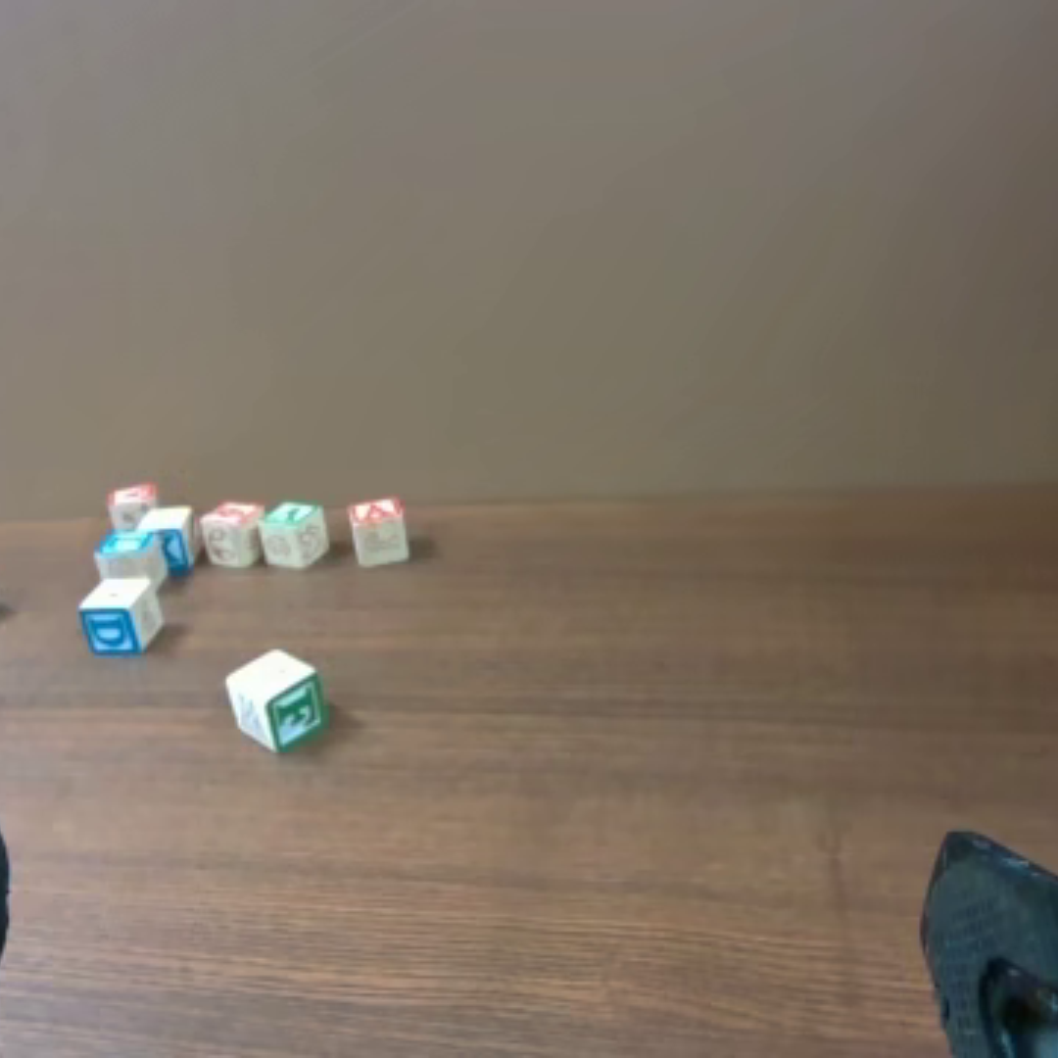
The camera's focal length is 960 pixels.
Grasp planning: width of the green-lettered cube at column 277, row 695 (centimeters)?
Just about 4cm.
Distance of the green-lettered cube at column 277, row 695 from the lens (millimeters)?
Estimated at 411mm.
